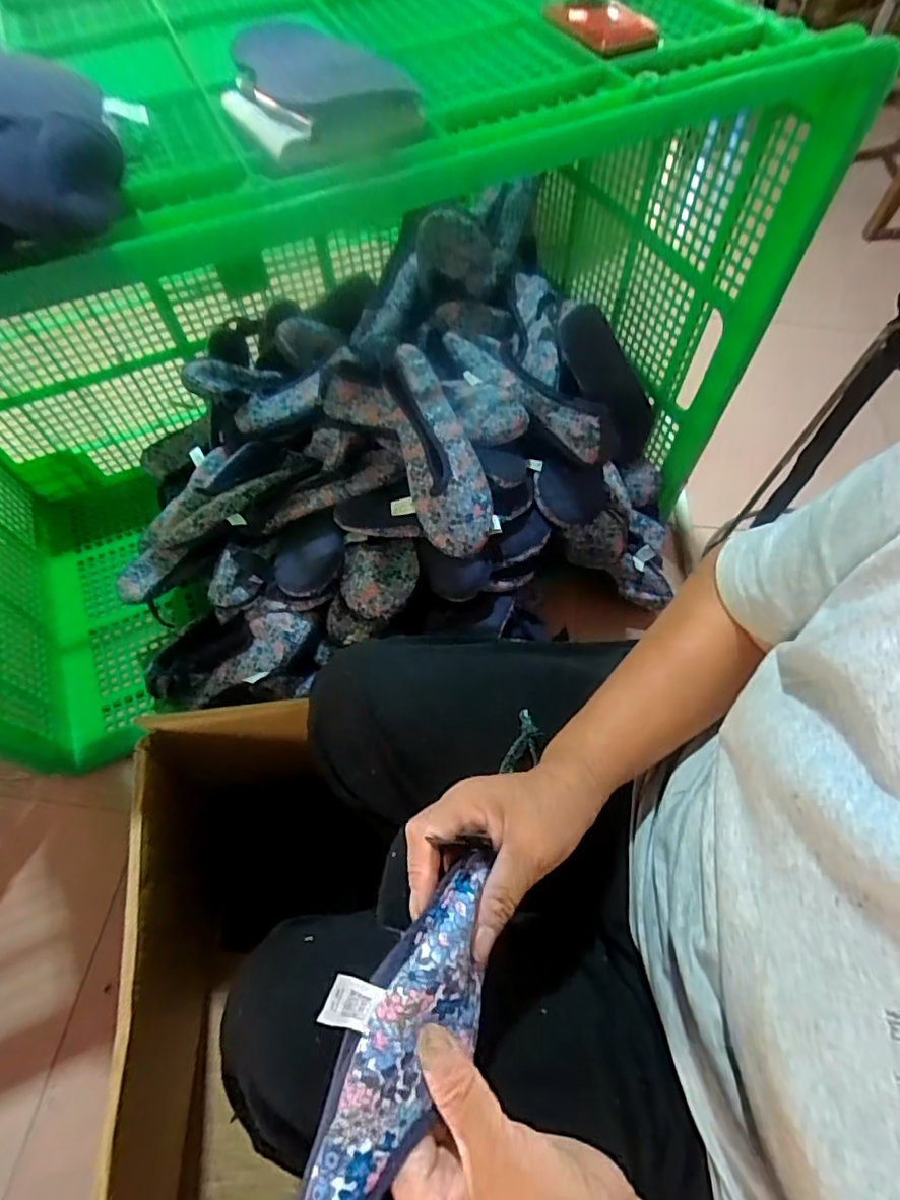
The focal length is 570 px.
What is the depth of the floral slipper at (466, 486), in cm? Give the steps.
Opposite edges: (401, 345), (471, 557)
True span across the view ≈ 28.3 cm
Apparent span = sqrt((471 - 401)^2 + (557 - 345)^2) = 223 px
Depth = focal length * true span / apparent span = 570 * 28.3 / 223 = 72.3 cm
